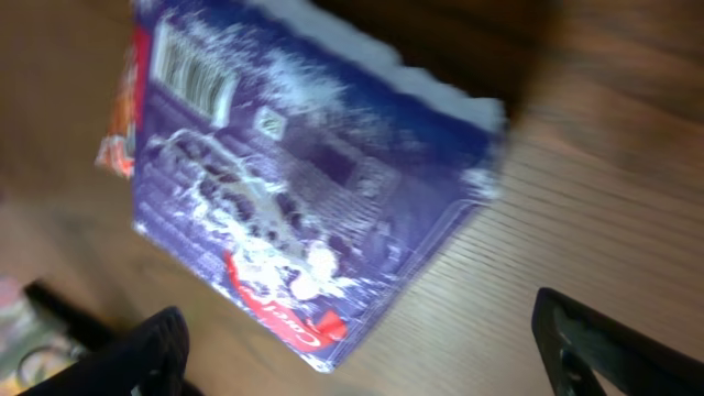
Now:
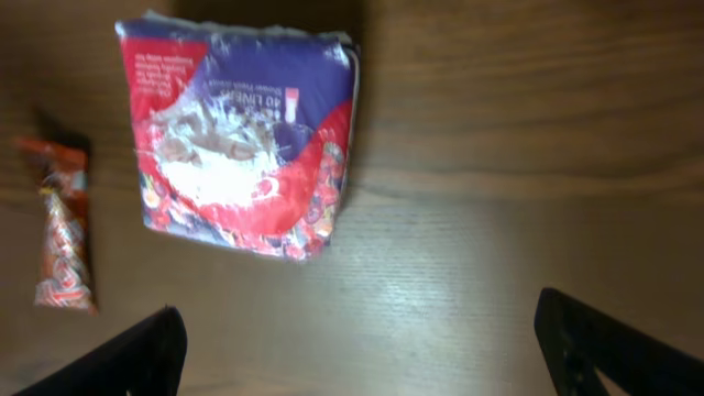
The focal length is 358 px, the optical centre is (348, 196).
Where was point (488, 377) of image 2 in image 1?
out of view
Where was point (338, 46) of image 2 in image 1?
moved
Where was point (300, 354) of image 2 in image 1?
[463, 381]
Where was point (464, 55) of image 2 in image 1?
out of view
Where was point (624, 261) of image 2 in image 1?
out of view
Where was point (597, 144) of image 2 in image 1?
out of view
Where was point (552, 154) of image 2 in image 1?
out of view
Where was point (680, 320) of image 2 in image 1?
out of view
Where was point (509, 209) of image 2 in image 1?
out of view
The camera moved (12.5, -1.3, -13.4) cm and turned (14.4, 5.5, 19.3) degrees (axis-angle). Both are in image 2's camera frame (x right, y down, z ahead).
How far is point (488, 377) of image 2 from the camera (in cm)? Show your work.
Same point in image 1: out of view, so can't triangulate
Estimated depth ≈ 27.2 cm
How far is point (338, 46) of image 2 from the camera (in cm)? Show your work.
Same point in image 1: it moved, so can't triangulate
Estimated depth ≈ 17.0 cm
